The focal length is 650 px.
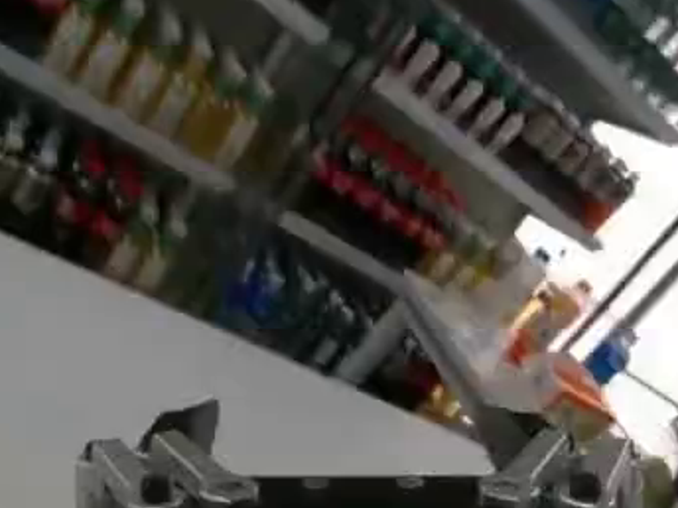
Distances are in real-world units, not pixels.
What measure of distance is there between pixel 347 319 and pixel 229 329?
29.7 cm

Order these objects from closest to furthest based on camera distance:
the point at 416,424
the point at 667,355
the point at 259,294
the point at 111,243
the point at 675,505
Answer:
the point at 416,424 < the point at 675,505 < the point at 111,243 < the point at 259,294 < the point at 667,355

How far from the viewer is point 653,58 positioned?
1.634 meters

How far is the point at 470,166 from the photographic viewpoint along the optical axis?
193.3 cm

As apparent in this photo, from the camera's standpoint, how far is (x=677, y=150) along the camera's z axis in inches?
92.21

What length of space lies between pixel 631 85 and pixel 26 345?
5.069ft

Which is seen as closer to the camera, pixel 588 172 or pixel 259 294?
pixel 259 294

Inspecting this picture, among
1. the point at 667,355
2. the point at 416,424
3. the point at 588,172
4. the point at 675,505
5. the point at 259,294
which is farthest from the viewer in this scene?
the point at 667,355

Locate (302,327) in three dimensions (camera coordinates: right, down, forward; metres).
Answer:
(-0.090, 0.178, 1.569)

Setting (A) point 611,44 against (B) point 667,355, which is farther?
(B) point 667,355

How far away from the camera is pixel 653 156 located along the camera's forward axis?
2312 mm

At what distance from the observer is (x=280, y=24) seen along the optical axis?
5.239 ft

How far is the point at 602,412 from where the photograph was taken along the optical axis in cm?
108.1

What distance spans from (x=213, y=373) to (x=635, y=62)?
1498 millimetres

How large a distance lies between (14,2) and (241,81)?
423mm

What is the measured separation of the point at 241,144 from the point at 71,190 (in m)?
0.346

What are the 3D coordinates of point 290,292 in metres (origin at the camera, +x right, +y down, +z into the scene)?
(-0.115, 0.090, 1.527)

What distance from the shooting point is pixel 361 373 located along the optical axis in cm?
146.1

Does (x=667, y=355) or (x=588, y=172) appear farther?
(x=667, y=355)

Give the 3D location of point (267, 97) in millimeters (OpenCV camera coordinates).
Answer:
(-146, -315, 1306)

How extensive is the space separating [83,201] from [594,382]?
1.006m

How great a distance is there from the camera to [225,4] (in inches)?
59.92

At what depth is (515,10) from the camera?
4.858 feet
